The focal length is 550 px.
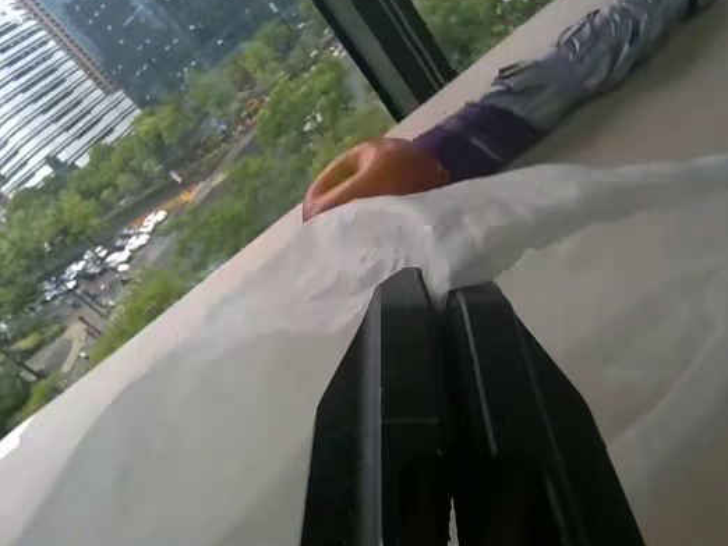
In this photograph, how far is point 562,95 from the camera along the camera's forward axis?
12.93 inches

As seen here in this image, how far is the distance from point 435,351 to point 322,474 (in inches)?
0.85

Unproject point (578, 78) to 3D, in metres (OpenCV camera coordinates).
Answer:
(0.131, -0.119, 0.324)

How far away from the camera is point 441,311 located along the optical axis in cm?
8.1

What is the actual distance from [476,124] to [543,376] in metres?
0.288

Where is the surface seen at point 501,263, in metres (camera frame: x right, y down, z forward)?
(0.023, -0.002, 0.093)

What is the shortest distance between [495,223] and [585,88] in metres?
0.282

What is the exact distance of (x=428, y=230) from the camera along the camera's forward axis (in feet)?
0.336

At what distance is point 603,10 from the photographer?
320mm

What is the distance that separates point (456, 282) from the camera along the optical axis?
0.087m

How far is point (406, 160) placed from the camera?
1.004 feet

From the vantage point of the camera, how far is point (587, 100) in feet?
1.125

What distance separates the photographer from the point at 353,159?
32.9 centimetres

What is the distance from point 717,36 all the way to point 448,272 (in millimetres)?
323

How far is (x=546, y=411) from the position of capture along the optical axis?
63mm

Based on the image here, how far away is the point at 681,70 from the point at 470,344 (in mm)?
318

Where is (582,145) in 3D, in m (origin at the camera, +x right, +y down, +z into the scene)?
(0.128, -0.075, 0.315)
